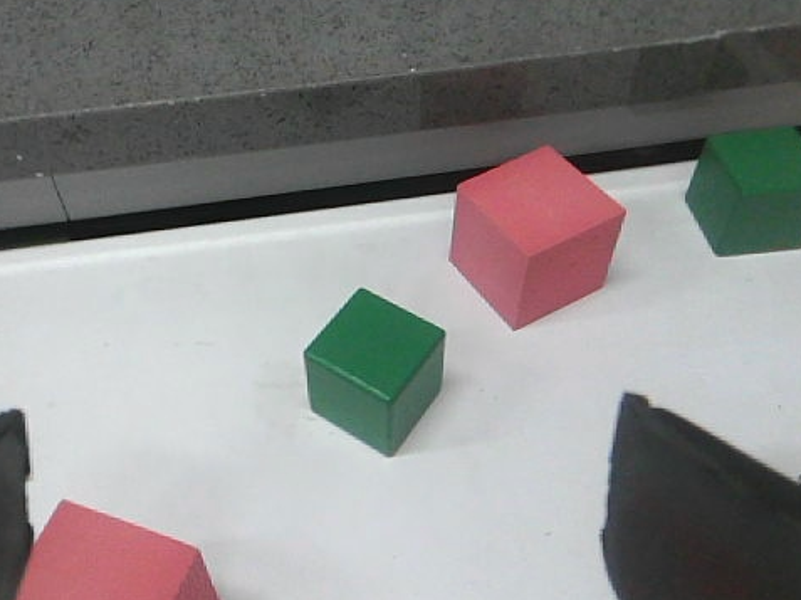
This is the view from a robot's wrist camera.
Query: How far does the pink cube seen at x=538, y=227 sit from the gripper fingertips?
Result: 12.3 inches
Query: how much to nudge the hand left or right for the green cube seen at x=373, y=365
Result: right by 1.2 inches
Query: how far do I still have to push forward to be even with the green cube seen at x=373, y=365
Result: 9.3 inches
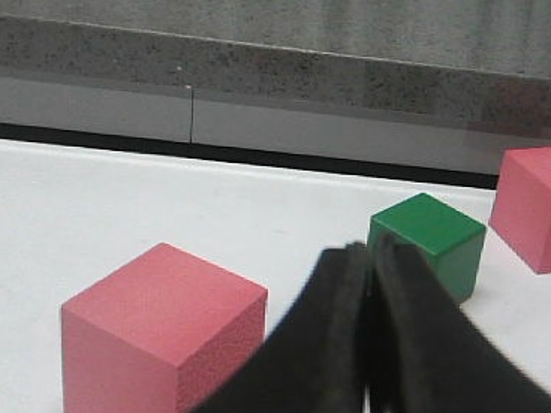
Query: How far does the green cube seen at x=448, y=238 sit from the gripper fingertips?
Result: 11.5 inches
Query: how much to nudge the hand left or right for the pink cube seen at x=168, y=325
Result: left by 3.1 inches
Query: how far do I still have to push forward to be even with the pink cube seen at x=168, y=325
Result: 6.1 inches
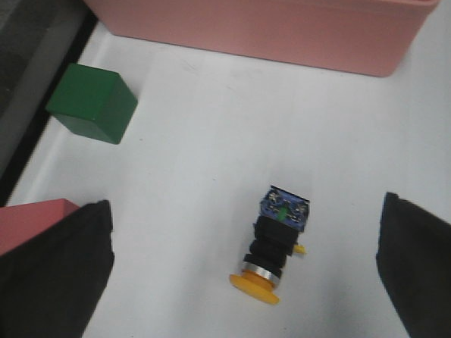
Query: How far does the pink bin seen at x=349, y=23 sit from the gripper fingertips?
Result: 8.8 inches
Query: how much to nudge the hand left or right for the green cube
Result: left by 4.7 inches
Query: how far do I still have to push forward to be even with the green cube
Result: 7.9 inches
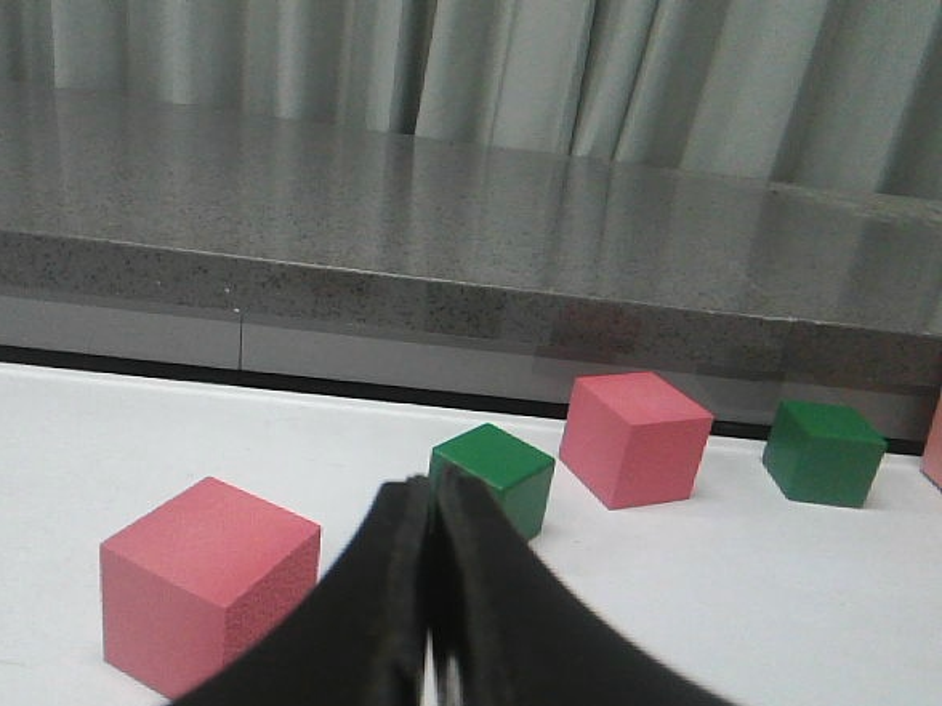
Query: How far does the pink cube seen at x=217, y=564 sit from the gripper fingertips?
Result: 8.1 inches
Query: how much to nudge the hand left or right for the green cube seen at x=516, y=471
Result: right by 1.9 inches
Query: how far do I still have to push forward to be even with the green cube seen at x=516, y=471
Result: 10.3 inches
